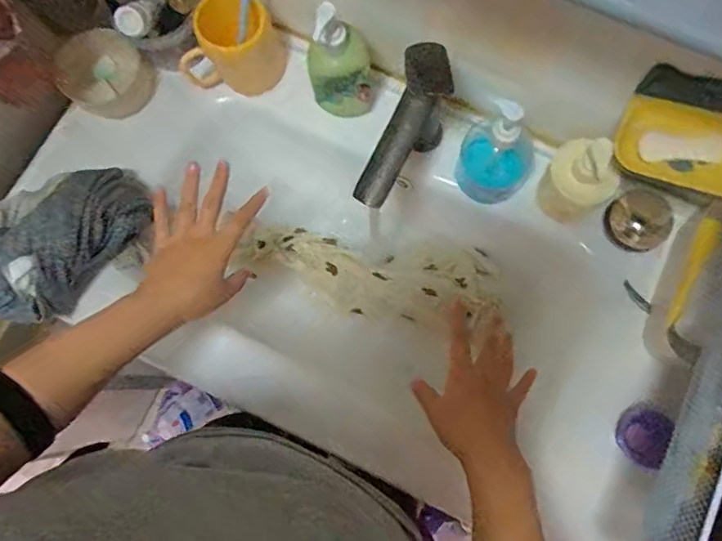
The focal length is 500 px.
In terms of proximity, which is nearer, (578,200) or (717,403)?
(717,403)

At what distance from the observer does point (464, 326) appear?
70.8 cm

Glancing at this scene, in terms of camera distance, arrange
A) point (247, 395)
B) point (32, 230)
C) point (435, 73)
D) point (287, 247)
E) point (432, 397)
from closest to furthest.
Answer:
point (432, 397)
point (435, 73)
point (32, 230)
point (247, 395)
point (287, 247)

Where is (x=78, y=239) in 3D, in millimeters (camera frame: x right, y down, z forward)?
(-325, -36, 611)

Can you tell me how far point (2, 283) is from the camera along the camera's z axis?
593mm

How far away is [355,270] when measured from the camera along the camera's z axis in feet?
2.45

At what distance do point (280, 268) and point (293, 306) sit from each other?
0.06 m

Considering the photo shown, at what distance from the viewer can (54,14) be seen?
63.5cm

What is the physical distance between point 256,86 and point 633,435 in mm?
675

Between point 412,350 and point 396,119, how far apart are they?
12.97 inches

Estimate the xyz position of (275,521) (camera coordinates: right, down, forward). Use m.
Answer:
(-0.064, 0.194, 0.393)

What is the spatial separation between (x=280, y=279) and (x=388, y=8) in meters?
0.45

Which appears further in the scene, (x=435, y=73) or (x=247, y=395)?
(x=247, y=395)

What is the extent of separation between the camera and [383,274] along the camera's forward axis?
741 millimetres

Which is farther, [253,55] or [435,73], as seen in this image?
[253,55]

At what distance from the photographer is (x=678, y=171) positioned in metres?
0.47

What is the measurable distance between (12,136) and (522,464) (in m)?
0.72

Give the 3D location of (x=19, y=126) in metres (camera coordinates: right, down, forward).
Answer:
(-0.435, -0.185, 0.681)

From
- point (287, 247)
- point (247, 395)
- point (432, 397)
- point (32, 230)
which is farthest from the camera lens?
point (287, 247)

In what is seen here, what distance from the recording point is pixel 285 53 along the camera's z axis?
713 mm

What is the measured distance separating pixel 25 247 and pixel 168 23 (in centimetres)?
32.9

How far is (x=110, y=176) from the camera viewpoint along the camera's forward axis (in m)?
0.66

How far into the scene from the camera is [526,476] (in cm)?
41.5
